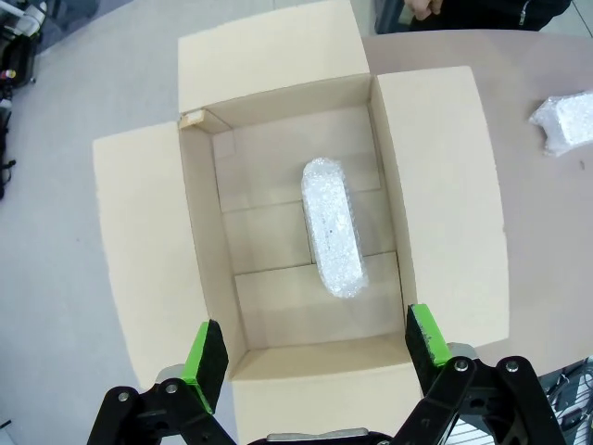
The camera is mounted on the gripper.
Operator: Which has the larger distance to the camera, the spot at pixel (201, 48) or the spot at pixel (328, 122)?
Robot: The spot at pixel (328, 122).
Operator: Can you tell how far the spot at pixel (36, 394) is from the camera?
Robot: 66.0 inches.
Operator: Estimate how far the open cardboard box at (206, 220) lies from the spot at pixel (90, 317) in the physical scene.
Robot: 60.7 inches.
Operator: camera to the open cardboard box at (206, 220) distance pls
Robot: 17.3 inches.
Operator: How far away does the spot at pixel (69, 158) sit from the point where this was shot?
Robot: 58.4 inches.
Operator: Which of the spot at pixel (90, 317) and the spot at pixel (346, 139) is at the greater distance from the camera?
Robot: The spot at pixel (90, 317).
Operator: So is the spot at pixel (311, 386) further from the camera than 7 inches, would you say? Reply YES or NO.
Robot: YES.
